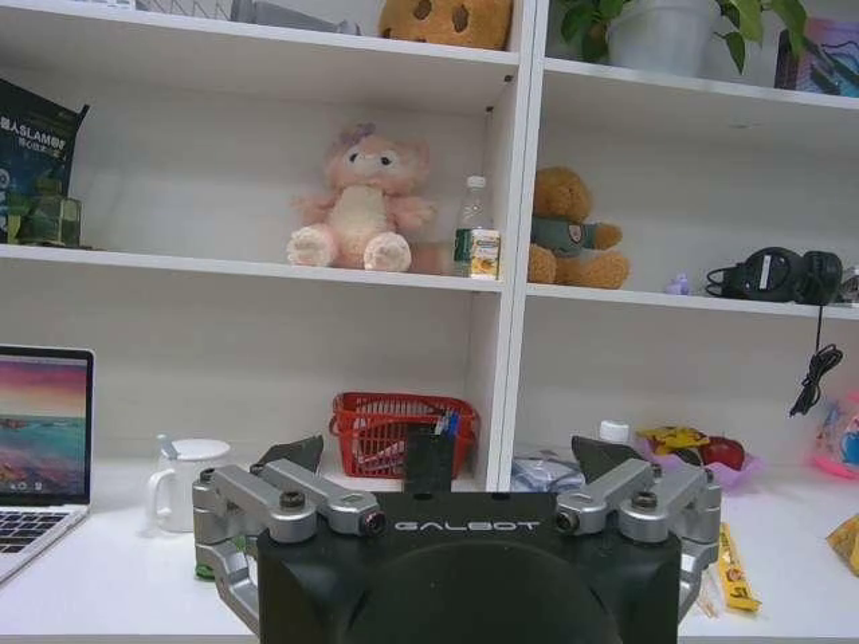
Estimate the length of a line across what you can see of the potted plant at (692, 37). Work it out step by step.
Real size ≈ 41.1 cm
Endpoints: (564, 37), (803, 37)
Size in pixels = 803 − 564 = 239 px
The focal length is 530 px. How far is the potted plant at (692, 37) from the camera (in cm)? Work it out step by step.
Depth = focal length × real size ÷ size in pixels = 530 × 41.1 ÷ 239 = 91.1 cm
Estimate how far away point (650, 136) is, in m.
1.052
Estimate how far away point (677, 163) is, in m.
1.076
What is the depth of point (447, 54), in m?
0.780
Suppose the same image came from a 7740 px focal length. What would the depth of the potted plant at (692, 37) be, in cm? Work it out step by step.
Depth = focal length × real size ÷ size in pixels = 7740 × 41.1 ÷ 239 = 1331.0 cm
